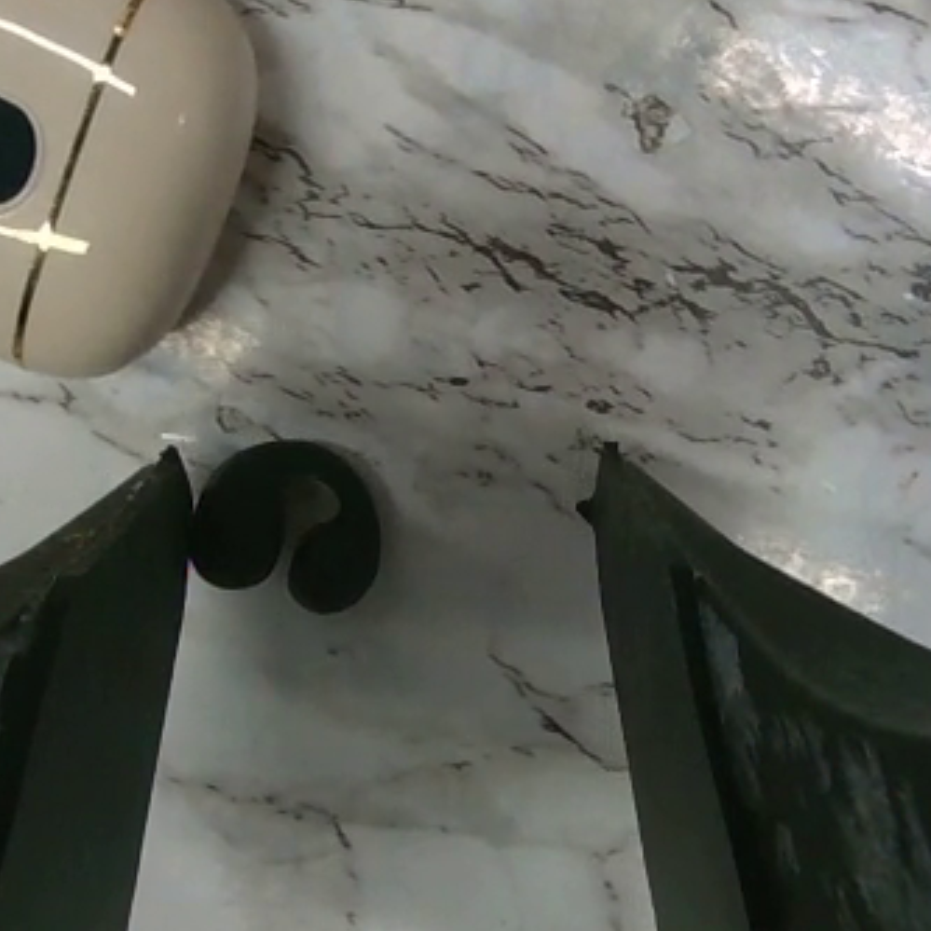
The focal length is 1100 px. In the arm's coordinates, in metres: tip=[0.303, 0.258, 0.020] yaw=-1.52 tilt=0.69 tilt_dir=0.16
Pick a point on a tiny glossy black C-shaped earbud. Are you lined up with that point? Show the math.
Tiny glossy black C-shaped earbud: at (241, 513)
Where the gripper would land if it went straight down: (399, 481)
Gap right in the image ~ -0.021 m
Gap up in the image ~ -0.004 m
Image right, in the arm's axes = (cos(yaw), sin(yaw)) = (cos(-1.52), sin(-1.52)) = (0.051, -0.999)
Image up, in the arm's axes = (-sin(yaw), cos(yaw)) = (0.999, 0.051)
Move = gap right * image right + gap up * image up = -0.021 * (0.051, -0.999) + (-0.004) * (0.999, 0.051) = (-0.005, 0.021) m
New position = tip + move = (0.303, 0.258) + (-0.005, 0.021) = (0.298, 0.279) m
Length of the move = sqrt((-0.005)**2 + 0.021**2) = 0.022 m
Lined up (within 0.02 m)? 0.022 >= 0.02, so no
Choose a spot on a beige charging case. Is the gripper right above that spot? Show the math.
Beige charging case: at (60, 99)
Where the gripper would land if it went straight down: (399, 481)
Gap right in the image ~ -0.033 m
Gap up in the image ~ 0.052 m
Image right, in the arm's axes = (cos(yaw), sin(yaw)) = (cos(-1.52), sin(-1.52)) = (0.051, -0.999)
Image up, in the arm's axes = (-sin(yaw), cos(yaw)) = (0.999, 0.051)
Move = gap right * image right + gap up * image up = -0.033 * (0.051, -0.999) + 0.052 * (0.999, 0.051) = (0.050, 0.036) m
New position = tip + move = (0.303, 0.258) + (0.050, 0.036) = (0.353, 0.294) m
Length of the move = sqrt(0.050**2 + 0.036**2) = 0.062 m
Lined up (within 0.02 m)? 0.062 >= 0.02, so no
